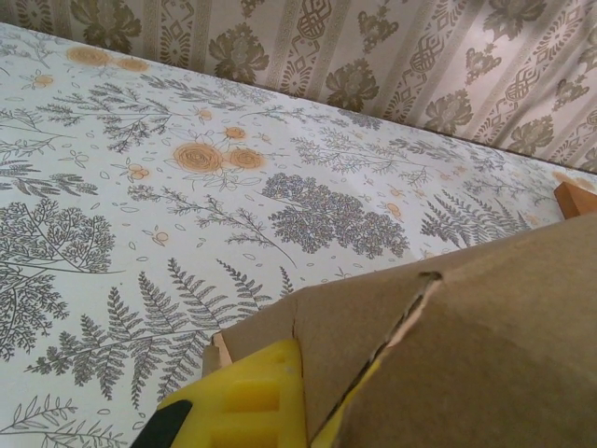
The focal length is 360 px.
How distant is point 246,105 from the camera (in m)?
0.39

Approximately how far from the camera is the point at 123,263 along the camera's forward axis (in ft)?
0.72

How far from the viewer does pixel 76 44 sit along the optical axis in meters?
0.38

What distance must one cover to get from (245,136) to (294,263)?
152 millimetres

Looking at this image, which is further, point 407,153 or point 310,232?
point 407,153

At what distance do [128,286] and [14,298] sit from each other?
5.4 cm

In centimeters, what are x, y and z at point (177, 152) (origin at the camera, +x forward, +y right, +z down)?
(30.4, -10.4, -6.0)

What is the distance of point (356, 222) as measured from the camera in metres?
0.31

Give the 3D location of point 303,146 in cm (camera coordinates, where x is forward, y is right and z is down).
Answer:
(36.9, 0.2, -7.9)

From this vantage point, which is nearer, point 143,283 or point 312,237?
point 143,283

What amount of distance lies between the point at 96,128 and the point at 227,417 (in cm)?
30.3

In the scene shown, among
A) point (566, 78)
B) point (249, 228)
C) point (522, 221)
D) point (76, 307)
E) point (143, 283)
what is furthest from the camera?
point (566, 78)

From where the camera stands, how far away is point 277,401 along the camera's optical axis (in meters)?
0.06

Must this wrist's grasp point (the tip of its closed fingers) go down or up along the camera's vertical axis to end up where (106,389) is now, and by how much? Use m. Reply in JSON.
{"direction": "down", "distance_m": 0.044}

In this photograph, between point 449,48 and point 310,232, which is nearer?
point 310,232

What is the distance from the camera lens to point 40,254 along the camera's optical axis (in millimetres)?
207

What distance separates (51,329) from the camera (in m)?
0.18

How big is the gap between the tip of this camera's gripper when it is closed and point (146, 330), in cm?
13.4

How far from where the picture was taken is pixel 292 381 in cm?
7.1

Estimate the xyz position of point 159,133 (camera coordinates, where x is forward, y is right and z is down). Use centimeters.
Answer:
(31.4, -12.3, -7.9)

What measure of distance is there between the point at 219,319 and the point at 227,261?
0.04 m

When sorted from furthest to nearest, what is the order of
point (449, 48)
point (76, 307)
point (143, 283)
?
point (449, 48)
point (143, 283)
point (76, 307)

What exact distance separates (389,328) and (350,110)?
446 millimetres

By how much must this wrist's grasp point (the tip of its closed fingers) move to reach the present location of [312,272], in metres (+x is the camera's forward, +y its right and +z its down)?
(0.164, 0.005, -0.001)

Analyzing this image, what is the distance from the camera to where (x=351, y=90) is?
45.6 cm

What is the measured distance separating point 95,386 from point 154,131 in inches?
8.51

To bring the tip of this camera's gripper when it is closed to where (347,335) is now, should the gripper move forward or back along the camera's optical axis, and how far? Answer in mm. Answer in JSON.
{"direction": "back", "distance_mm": 20}
